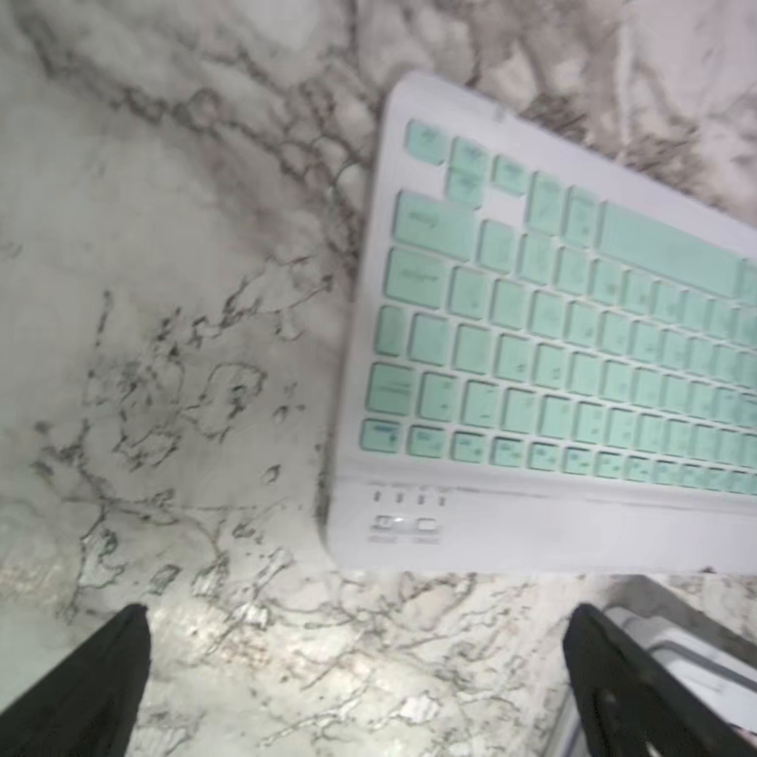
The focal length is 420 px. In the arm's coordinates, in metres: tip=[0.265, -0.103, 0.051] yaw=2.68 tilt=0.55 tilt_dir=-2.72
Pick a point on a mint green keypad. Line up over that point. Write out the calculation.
Mint green keypad: pixel (588, 345)
Going straight down, the gripper lands at: (305, 551)
Error right in the picture ~ 0.114 m
Error up in the picture ~ 0.061 m
Picture right, in the arm's axes = (cos(yaw), sin(yaw)) = (cos(2.68), sin(2.68)) = (-0.895, 0.445)
Picture up, in the arm's axes = (-sin(yaw), cos(yaw)) = (-0.445, -0.895)
Move = error right * picture right + error up * picture up = 0.114 * (-0.895, 0.445) + 0.061 * (-0.445, -0.895) = (-0.129, -0.004) m
Goal = tip + move = (0.265, -0.103) + (-0.129, -0.004) = (0.136, -0.107) m
Length of the move = sqrt((-0.129)**2 + (-0.004)**2) = 0.129 m
Lined up before moving (within 0.02 m)? 0.129 >= 0.02, so no
